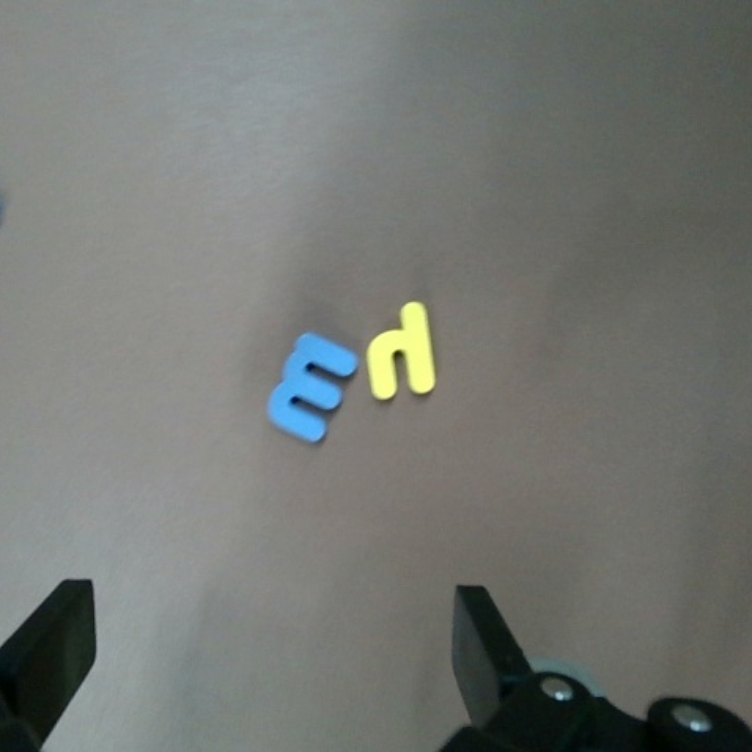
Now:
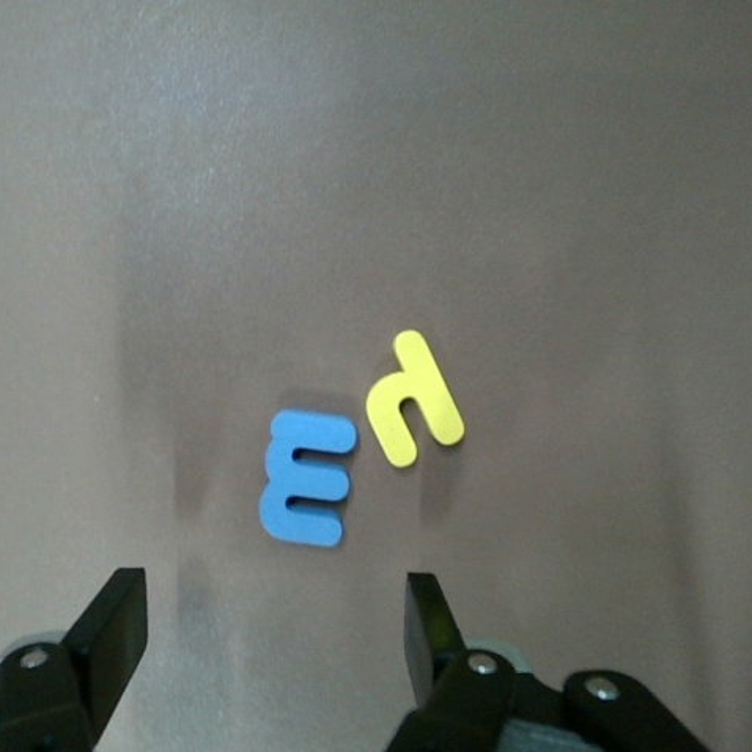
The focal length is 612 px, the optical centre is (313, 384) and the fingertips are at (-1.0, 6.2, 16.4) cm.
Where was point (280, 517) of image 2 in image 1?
[282, 409]
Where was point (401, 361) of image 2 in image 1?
[403, 322]
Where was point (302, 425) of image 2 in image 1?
[319, 347]
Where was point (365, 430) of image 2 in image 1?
[363, 365]
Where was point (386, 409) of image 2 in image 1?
[382, 354]
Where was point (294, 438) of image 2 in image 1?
[311, 355]
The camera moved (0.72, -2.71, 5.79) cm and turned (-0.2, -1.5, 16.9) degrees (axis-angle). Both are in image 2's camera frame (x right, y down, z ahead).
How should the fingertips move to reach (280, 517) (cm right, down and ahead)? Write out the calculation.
Match in image 1: (282, 409)
Lens distortion: small
With the camera's turn undone = (282, 409) rotated by (0.2, 1.5, -16.9) degrees = (306, 412)
Disparity in y = 412 − 517 = -105 px
Pixels from centre = 412 − 384 = 28 px
Depth = (focal length × move down − pixels from centre × move ahead) / disparity = (612 × (-2.71) − 28 × 5.79) / (-105) = (-1658.52 − 162.12) / (-105) = -1820.64 / (-105) = 17.3 cm
Right of the camera = (x − centre x) × depth / focal length = (280 − 313) × 17.3 / 612 = -0.9 cm
Down from the camera = (y − centre y) × depth / focal length = (517 − 384) × 17.3 / 612 = 3.8 cm
From the fingertips = (right, down, depth) − fingertips = (-0.9, 3.8, 17.3) − (-1.0, 6.2, 16.4) = (0.1, -2.4, 0.9) cm
Between the fingers? no
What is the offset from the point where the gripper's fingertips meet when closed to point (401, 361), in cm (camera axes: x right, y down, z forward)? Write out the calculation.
Match in image 1: (403, 322)
Lens distortion: small
With the camera's turn undone = (403, 322) rotated by (0.2, 1.5, -16.9) degrees = (397, 294)
Disparity in y = 294 − 361 = -67 px
Pixels from centre = 294 − 384 = -90 px
Depth = (focal length × move down − pixels from centre × move ahead) / disparity = (612 × (-2.71) − (-90) × 5.79) / (-67) = (-1658.52 − (-521.1)) / (-67) = -1137.42 / (-67) = 17.0 cm
Right of the camera = (x − centre x) × depth / focal length = (401 − 313) × 17.0 / 612 = 2.4 cm
Down from the camera = (y − centre y) × depth / focal length = (361 − 384) × 17.0 / 612 = -0.6 cm
From the fingertips = (right, down, depth) − fingertips = (2.4, -0.6, 17.0) − (-1.0, 6.2, 16.4) = (3.4, -6.8, 0.6) cm
Between the fingers? no
